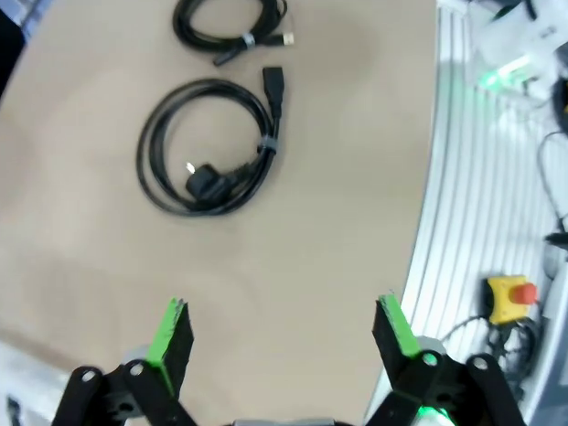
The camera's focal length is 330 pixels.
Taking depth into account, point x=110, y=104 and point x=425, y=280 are 541 mm apart.
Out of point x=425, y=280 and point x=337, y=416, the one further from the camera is point x=425, y=280.
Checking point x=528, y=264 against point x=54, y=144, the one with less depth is point x=54, y=144.
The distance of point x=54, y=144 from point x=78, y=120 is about 45 mm.
